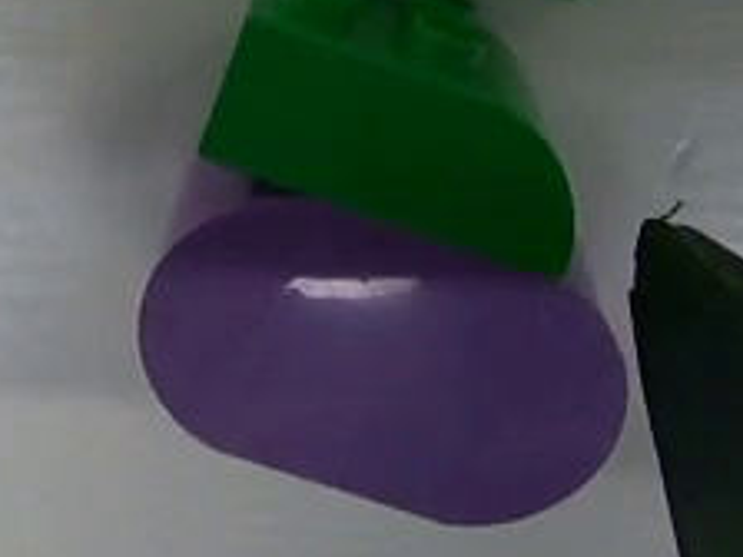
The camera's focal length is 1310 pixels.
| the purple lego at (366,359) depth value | 16.3 cm |
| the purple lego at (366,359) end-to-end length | 6.2 cm |
